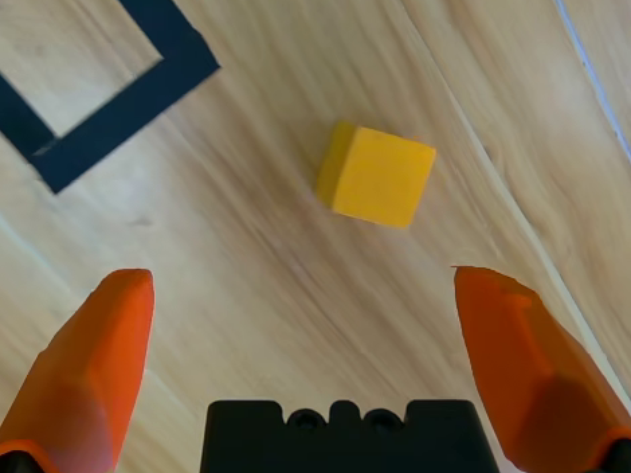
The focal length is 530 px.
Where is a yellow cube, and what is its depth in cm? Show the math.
Location: (375, 172)
Opposite edges: (324, 162), (422, 190)
Size in pixels = √((422 - 324)² + (190 - 162)²) = 102 px
True size ≈ 4.9 cm
Distance from the camera = focal length × true size / size in pixels = 530 × 4.9 / 102 = 25.5 cm
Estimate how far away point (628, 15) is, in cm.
26.7
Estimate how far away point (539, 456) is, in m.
0.109
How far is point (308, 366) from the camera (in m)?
0.305
